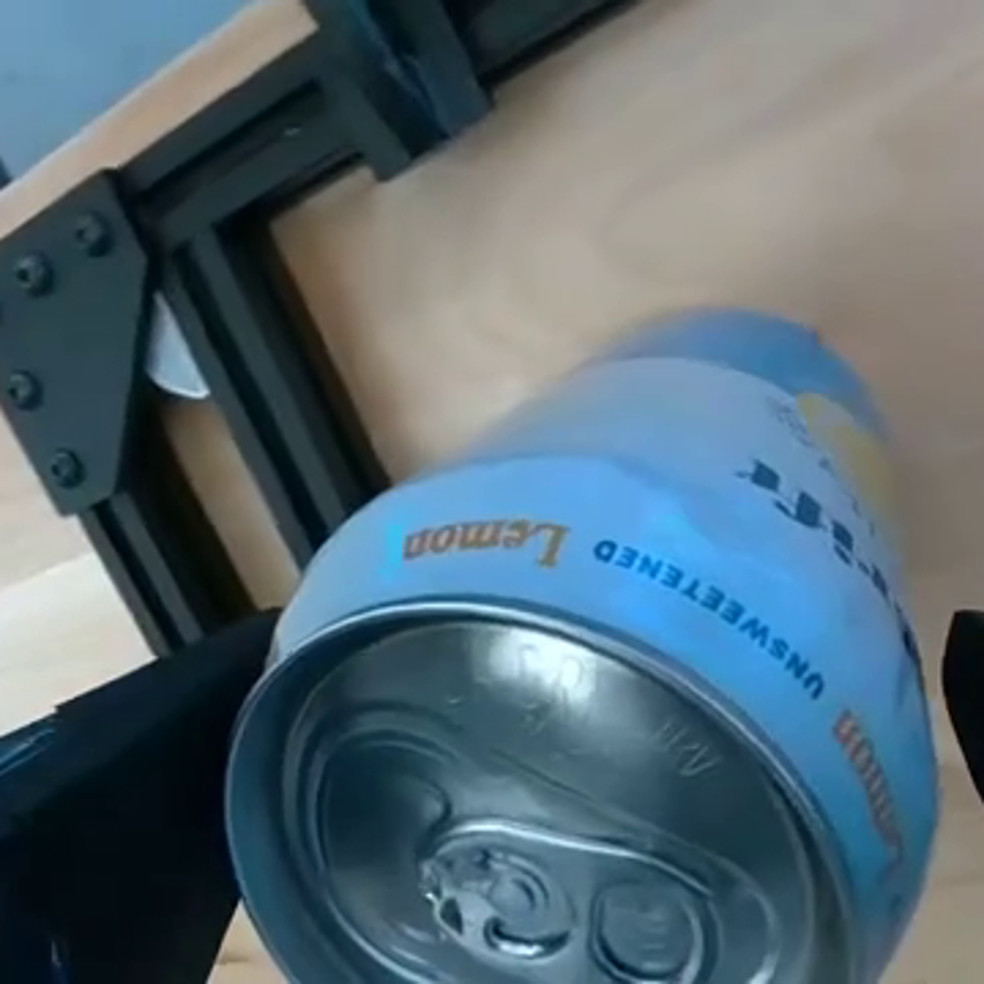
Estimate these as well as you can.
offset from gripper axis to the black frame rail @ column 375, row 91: left by 4 cm and up by 7 cm
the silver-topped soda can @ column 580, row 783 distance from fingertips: 4 cm
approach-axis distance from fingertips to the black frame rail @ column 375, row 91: 7 cm
